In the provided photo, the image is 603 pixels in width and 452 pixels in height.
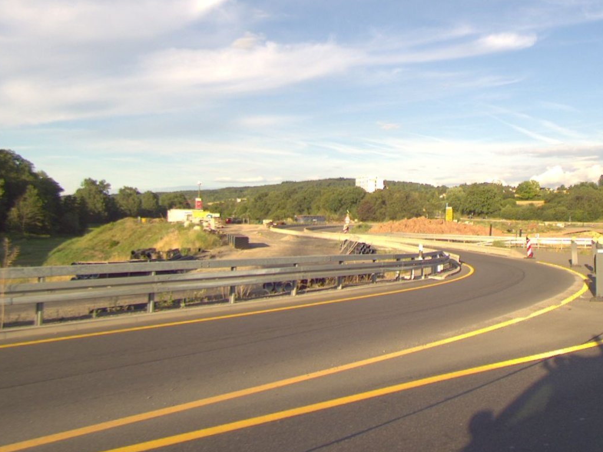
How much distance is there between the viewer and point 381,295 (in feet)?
46.4

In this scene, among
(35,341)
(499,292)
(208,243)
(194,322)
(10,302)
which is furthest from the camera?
(208,243)

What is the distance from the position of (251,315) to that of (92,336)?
291cm

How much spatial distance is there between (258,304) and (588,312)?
657cm

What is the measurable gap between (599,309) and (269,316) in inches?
256

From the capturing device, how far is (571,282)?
691 inches

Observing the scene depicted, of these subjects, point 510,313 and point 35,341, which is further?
point 510,313

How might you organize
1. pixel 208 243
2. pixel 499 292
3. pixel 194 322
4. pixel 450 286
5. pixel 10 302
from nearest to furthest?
pixel 10 302
pixel 194 322
pixel 499 292
pixel 450 286
pixel 208 243

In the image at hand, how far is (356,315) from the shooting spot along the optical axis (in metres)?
10.9

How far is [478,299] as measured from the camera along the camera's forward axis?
1337 cm

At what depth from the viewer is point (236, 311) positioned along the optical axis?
1144 cm

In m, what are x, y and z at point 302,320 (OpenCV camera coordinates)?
(0.05, 1.58, 10.24)

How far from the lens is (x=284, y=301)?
12701 millimetres

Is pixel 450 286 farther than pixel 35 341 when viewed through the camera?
Yes

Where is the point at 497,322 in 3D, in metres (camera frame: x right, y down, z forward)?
(3.37, 1.58, 9.71)

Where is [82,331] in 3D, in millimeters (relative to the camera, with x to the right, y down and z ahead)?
(-3311, 1539, 9310)

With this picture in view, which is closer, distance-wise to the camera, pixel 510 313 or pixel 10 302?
pixel 10 302

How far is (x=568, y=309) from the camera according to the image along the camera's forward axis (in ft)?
36.7

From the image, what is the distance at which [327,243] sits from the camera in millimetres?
55649

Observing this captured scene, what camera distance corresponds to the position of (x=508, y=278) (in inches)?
802

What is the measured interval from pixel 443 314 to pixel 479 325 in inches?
52.6

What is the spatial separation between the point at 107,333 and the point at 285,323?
2720 millimetres

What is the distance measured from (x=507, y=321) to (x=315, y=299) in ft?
15.6
